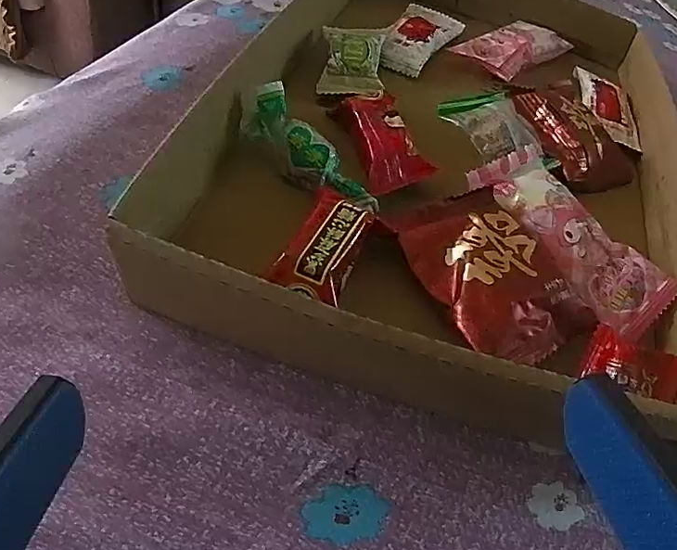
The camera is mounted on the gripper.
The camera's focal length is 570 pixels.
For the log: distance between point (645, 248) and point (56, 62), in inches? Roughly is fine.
About 62 in, straight-line.
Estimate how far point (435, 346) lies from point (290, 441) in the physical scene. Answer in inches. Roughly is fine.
About 2 in.
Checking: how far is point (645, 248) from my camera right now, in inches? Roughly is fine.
Close to 9 in.
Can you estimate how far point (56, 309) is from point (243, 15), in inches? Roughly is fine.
Best guess: 8 in.
